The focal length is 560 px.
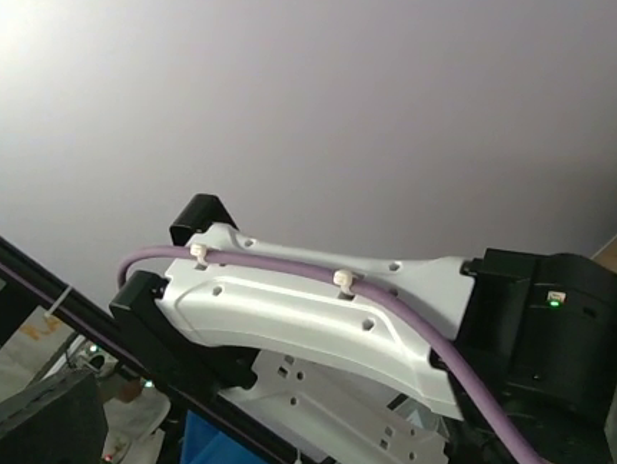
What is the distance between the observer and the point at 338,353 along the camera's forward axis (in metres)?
0.278

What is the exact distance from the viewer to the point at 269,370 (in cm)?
40.1

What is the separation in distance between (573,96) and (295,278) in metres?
0.570

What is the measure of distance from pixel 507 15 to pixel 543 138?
167 millimetres

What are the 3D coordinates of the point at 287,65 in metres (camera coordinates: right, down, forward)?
(-0.025, -0.200, 0.662)

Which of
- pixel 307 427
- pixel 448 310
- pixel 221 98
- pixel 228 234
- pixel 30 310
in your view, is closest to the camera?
pixel 448 310

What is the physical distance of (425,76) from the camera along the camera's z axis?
0.676m

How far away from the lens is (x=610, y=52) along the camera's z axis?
676mm

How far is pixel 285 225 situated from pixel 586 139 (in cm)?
41.7

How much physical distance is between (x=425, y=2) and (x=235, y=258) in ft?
1.560

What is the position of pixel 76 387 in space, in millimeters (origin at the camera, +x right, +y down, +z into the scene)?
(-35, 24, 89)

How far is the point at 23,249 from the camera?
73.1 centimetres

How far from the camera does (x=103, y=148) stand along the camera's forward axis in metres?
0.688

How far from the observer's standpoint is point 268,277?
0.975 feet

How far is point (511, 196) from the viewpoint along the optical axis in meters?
0.740

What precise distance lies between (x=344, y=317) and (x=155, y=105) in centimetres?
49.2

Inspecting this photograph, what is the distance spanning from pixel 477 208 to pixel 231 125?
342 millimetres

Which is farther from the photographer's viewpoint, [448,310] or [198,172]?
[198,172]

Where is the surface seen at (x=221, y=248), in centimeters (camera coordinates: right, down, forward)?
(-5.0, 0.9, 32.6)

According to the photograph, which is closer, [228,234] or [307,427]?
[228,234]

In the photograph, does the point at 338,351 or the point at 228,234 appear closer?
the point at 338,351

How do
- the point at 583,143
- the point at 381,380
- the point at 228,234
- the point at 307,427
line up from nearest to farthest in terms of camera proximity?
the point at 381,380, the point at 228,234, the point at 307,427, the point at 583,143

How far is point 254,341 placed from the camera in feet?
1.031
